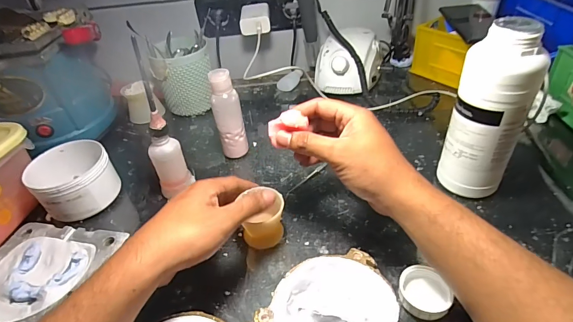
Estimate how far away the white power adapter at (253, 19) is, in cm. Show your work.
Edge pixels: (255, 3), (255, 34)
Actual size ≈ 5.7 cm
Apparent size = 34 - 3 = 31 px
Focal length ≈ 340 px
Depth = focal length × actual size / apparent size = 340 × 5.7 / 31 = 62.5 cm
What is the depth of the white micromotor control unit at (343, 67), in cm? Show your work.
Edge pixels: (316, 60), (382, 60)
Actual size ≈ 11.8 cm
Apparent size = 382 - 316 = 66 px
Depth = focal length × actual size / apparent size = 340 × 11.8 / 66 = 60.8 cm
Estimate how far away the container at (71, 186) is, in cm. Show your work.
Edge pixels: (29, 191), (105, 148)
Actual size ≈ 11.1 cm
Apparent size = √((105 - 29)² + (191 - 148)²) = 87 px
Depth = focal length × actual size / apparent size = 340 × 11.1 / 87 = 43.4 cm
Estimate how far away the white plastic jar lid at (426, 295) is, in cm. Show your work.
Edge pixels: (398, 292), (453, 292)
Actual size ≈ 4.9 cm
Apparent size = 453 - 398 = 55 px
Depth = focal length × actual size / apparent size = 340 × 4.9 / 55 = 30.3 cm
